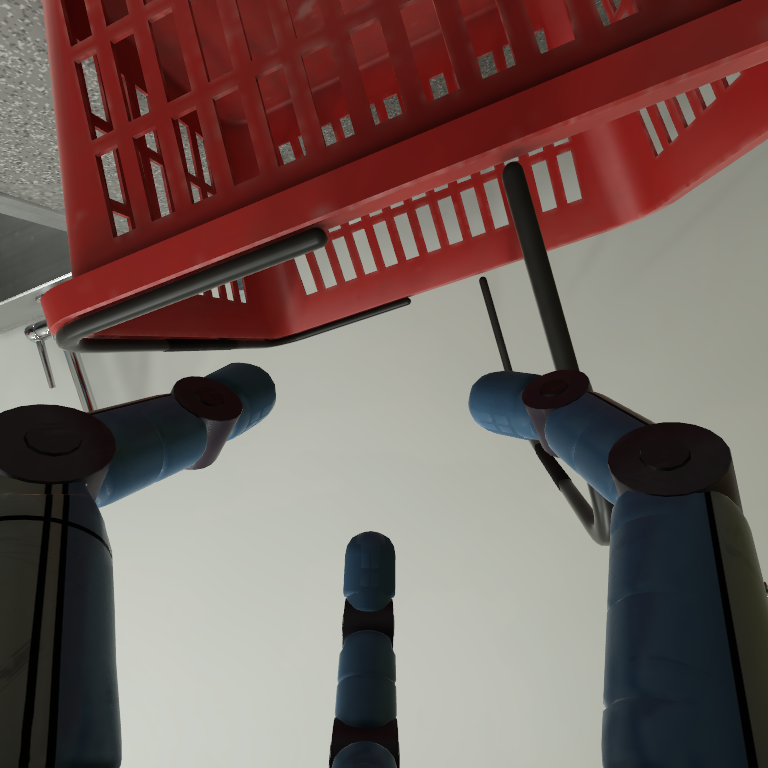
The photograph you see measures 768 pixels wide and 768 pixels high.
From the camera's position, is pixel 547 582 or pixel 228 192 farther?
pixel 547 582

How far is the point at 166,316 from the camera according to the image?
30.8cm

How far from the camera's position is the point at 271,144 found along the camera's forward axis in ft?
0.638

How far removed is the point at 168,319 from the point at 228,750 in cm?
100.4

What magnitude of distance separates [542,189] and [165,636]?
3.668 feet

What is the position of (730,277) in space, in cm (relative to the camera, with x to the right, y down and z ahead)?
(51.2, -15.7, 61.4)

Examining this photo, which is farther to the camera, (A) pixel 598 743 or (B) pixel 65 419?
(A) pixel 598 743

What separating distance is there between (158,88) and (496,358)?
57.6cm

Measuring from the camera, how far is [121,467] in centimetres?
7.3

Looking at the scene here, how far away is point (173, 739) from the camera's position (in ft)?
2.937

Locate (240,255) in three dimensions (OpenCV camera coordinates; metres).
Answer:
(-0.065, -0.059, 0.189)

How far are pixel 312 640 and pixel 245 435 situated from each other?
42.0 centimetres

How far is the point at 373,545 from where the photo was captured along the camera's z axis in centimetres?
14.3

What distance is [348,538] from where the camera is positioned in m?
0.771

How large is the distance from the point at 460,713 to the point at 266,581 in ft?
1.422

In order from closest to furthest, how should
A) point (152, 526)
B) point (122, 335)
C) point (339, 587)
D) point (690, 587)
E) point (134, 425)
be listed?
point (690, 587) < point (134, 425) < point (122, 335) < point (339, 587) < point (152, 526)

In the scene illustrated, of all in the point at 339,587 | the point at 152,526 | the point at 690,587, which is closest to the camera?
the point at 690,587

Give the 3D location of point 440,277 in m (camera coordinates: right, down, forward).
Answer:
(0.061, -0.114, 0.445)

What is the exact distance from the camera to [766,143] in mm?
589

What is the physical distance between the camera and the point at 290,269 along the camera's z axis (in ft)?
1.538

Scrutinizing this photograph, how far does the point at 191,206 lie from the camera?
0.668 feet

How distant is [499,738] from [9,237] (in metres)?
1.224

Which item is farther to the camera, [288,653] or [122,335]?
[288,653]
